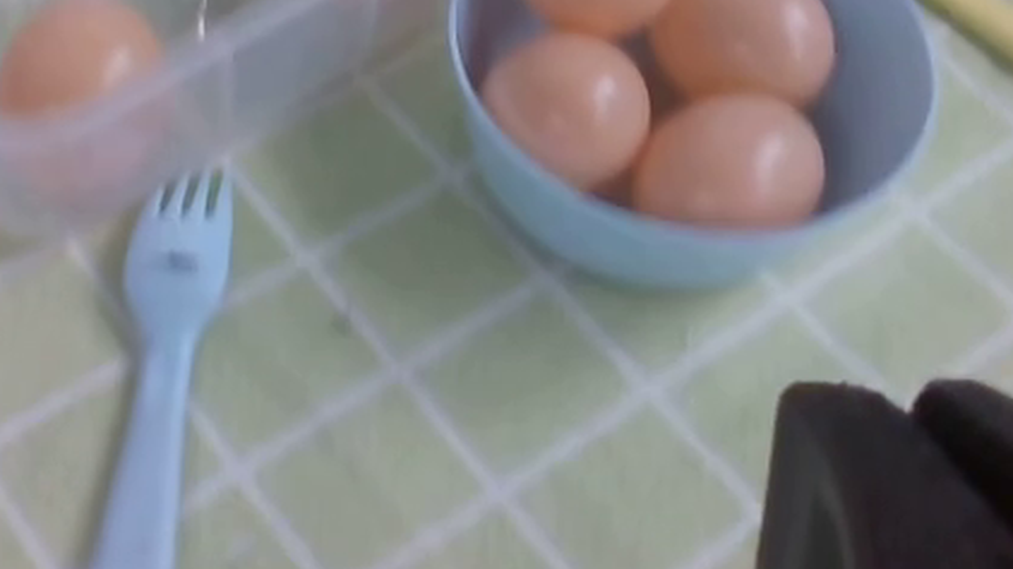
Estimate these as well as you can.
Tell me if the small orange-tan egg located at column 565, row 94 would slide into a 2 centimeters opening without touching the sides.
nope
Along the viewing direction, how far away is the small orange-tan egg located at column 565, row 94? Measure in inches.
13.6 inches
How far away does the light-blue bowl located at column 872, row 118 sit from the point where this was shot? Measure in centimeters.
36.2 centimeters
